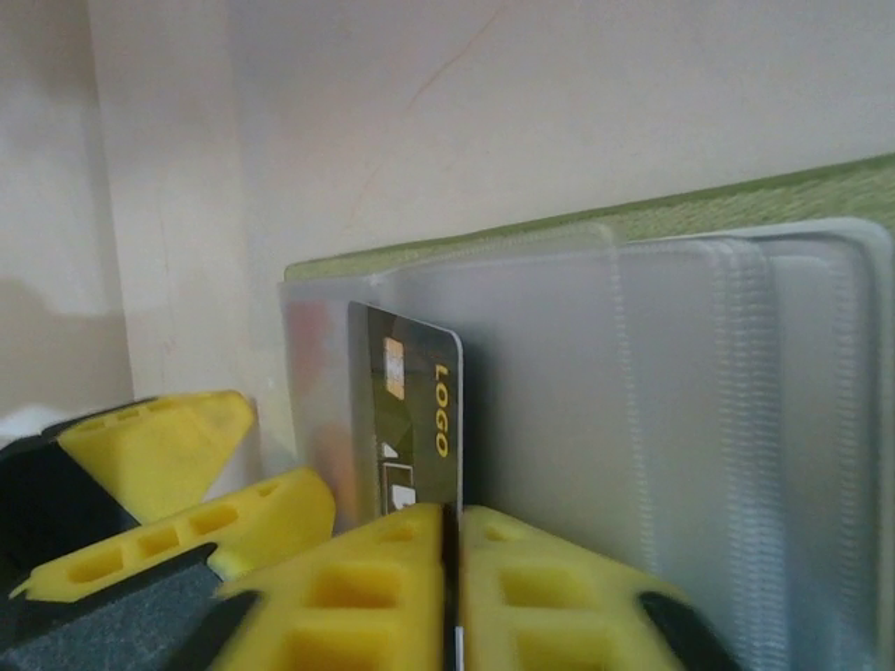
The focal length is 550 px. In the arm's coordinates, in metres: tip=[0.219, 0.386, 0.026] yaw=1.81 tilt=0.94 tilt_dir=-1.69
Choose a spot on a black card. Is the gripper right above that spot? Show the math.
Black card: at (413, 421)
Going straight down, the gripper lands at: (503, 511)
Offset right in the picture ≈ -0.025 m
Offset up in the picture ≈ 0.011 m
Picture right, in the arm's axes = (cos(yaw), sin(yaw)) = (cos(1.81), sin(1.81)) = (-0.237, 0.972)
Picture up, in the arm's axes = (-sin(yaw), cos(yaw)) = (-0.972, -0.237)
Move = offset right × picture right + offset up × picture up = -0.025 × (-0.237, 0.972) + 0.011 × (-0.972, -0.237) = (-0.005, -0.027) m
New position = tip + move = (0.219, 0.386) + (-0.005, -0.027) = (0.214, 0.359) m
Distance to move = √((-0.005)² + (-0.027)²) = 0.027 m
Lined up (within 0.02 m)? 0.027 ≥ 0.02, so no
